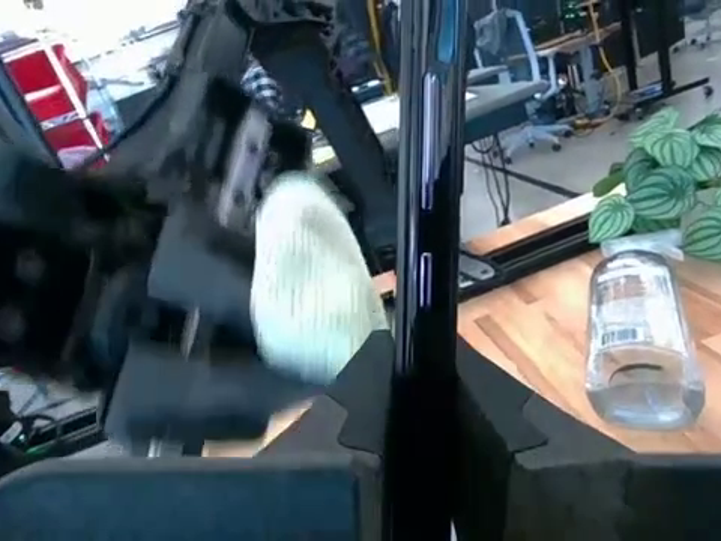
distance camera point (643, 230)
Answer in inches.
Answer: about 22.0 in
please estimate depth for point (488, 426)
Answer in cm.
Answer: about 6.5 cm
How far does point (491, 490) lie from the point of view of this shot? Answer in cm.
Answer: about 6.4 cm
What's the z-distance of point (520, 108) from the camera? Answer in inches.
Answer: about 36.5 in
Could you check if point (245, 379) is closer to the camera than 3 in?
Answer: nope
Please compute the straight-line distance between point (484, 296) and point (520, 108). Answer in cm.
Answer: about 46.8 cm
